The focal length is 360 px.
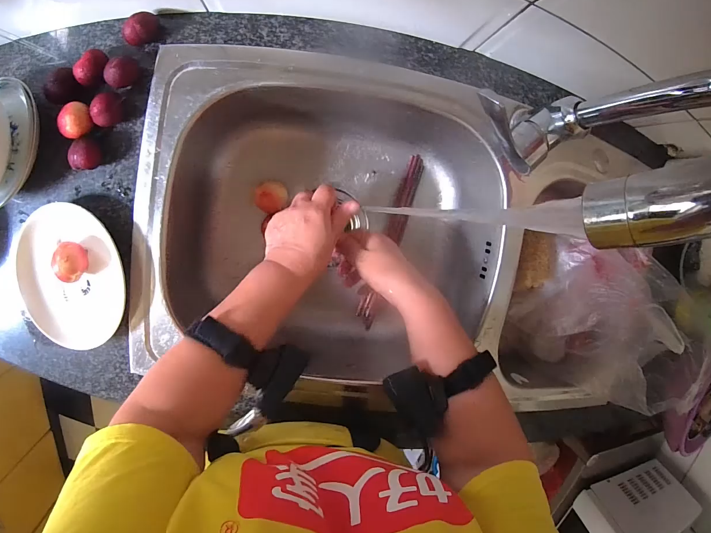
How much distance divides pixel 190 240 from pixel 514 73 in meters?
0.47

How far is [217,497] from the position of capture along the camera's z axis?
180 mm

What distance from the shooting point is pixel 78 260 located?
0.30m

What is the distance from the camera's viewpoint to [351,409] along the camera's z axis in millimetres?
430

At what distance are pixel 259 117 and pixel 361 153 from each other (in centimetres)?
15.5

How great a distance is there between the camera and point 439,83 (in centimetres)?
35.4

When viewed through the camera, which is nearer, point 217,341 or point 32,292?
point 217,341

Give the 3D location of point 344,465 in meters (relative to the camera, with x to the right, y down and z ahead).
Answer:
(-0.003, 0.166, 0.267)

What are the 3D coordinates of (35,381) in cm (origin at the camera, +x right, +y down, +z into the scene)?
(-118.4, 45.8, 89.2)

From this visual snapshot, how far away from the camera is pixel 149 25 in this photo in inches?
10.83

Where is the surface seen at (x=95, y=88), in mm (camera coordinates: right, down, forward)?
(-277, -202, 281)

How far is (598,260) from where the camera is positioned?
0.43 meters

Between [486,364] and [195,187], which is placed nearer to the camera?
[486,364]

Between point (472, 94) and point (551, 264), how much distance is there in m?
0.27

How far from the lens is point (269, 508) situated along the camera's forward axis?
18.5 cm

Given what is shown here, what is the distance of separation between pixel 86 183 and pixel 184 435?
0.30m

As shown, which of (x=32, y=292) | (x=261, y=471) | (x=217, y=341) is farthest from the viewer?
(x=32, y=292)

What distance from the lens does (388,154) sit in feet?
1.65

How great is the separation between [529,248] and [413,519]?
36.3 centimetres

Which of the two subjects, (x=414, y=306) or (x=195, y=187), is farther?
(x=195, y=187)

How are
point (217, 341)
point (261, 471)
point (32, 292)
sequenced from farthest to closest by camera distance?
point (32, 292)
point (217, 341)
point (261, 471)

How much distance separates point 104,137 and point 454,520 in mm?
495

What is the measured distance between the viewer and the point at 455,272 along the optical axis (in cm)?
50.2
